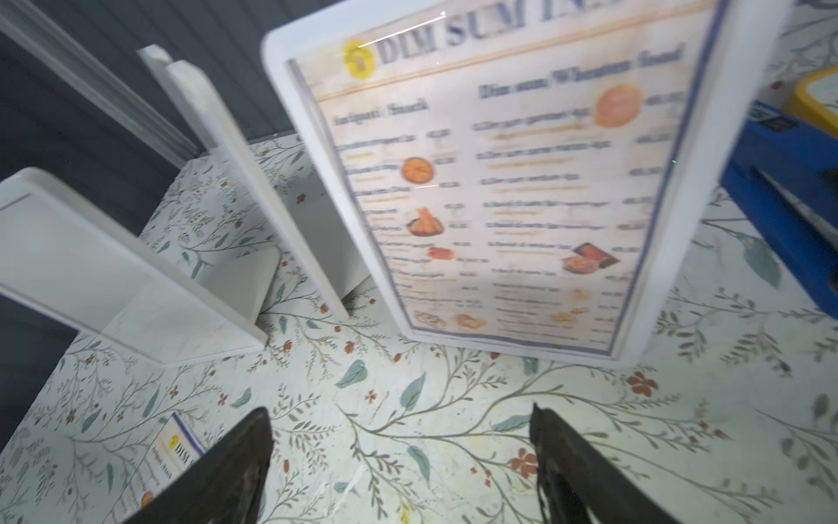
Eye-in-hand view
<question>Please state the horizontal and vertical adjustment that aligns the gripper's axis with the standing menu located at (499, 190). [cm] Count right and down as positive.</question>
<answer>[+4.3, -5.2]</answer>
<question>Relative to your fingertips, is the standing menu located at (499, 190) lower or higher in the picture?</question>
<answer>higher</answer>
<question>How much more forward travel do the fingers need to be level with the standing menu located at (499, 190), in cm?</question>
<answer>7.7</answer>
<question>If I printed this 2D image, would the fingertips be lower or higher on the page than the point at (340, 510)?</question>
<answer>higher</answer>
